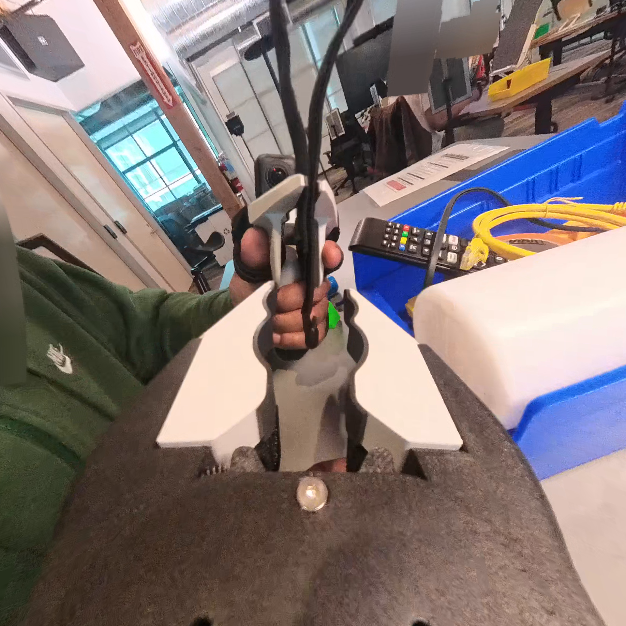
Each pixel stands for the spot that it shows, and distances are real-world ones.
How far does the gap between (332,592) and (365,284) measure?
0.257 metres

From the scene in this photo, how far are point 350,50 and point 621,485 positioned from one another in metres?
6.038

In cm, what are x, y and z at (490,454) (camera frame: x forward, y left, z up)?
(6.2, -4.2, -3.3)

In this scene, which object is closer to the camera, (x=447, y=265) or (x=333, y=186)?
(x=447, y=265)

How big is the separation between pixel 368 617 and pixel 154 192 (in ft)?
18.227

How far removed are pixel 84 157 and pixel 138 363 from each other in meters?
4.127

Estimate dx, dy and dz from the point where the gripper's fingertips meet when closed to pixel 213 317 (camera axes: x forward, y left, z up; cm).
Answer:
(16.5, 11.9, -2.1)

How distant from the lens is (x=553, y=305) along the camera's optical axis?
99 millimetres

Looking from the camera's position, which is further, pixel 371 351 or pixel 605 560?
pixel 605 560

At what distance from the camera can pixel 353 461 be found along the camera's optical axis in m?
0.193

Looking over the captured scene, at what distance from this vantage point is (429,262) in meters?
0.215

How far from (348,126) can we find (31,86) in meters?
3.483

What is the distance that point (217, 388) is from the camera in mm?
75

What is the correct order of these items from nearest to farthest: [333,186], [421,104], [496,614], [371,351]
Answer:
[496,614] → [371,351] → [421,104] → [333,186]

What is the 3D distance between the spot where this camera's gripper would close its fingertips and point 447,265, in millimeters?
130

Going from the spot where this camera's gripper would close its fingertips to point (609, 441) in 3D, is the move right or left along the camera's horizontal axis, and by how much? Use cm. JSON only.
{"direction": "right", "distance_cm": 14.5}

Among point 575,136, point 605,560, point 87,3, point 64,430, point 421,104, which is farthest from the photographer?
point 87,3

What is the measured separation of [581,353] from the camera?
94 millimetres

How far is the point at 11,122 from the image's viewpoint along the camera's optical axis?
2218 millimetres

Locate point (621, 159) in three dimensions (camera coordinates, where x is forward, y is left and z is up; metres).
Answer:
(0.255, -0.300, 0.149)

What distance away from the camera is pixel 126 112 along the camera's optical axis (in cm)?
384.5

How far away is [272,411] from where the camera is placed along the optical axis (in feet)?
0.257

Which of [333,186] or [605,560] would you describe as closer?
[605,560]

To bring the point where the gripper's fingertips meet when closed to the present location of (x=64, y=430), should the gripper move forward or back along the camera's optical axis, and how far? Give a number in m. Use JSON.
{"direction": "forward", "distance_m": 0.052}

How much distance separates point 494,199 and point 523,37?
2873mm

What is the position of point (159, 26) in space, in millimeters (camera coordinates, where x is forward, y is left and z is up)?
(3321, 1944, 3626)

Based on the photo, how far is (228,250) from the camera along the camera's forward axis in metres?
3.769
